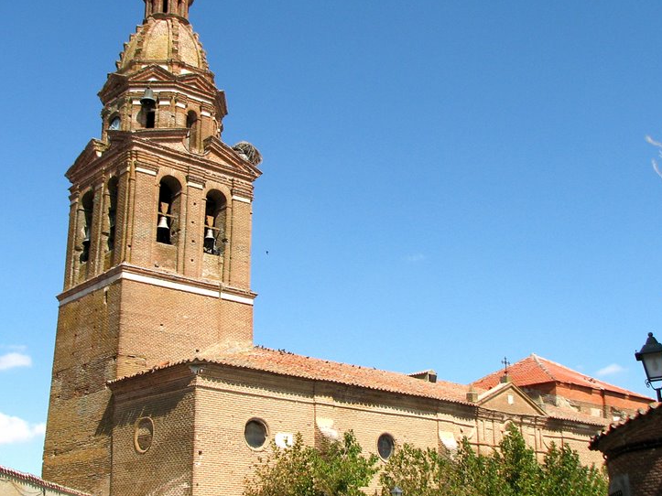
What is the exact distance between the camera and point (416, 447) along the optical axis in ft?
106

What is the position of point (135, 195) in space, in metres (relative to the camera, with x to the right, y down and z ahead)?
(-7.05, -1.89, 32.81)

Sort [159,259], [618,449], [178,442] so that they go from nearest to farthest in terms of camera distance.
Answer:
[618,449] < [178,442] < [159,259]

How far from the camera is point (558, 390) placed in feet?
156

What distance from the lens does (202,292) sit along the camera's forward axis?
33.1 meters

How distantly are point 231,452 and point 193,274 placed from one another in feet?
26.0

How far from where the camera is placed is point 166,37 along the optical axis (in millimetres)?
37387

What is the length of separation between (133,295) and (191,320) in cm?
240

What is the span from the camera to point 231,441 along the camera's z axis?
90.2 ft

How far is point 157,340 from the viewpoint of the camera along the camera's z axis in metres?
31.5

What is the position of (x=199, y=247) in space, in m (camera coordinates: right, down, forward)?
(-4.87, -0.02, 33.68)

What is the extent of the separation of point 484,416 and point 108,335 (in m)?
14.6

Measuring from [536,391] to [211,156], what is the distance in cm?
2251

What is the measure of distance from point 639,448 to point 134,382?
1873cm

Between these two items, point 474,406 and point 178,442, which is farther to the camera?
point 474,406

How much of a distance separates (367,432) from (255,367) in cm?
518

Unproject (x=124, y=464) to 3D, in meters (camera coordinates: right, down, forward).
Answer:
(-6.55, 6.85, 28.90)

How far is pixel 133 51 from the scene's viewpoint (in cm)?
3711

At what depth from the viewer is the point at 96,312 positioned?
106ft

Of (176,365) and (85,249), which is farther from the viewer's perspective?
(85,249)

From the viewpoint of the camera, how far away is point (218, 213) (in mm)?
35177

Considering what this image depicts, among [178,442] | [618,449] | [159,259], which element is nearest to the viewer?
[618,449]

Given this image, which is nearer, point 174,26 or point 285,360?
point 285,360
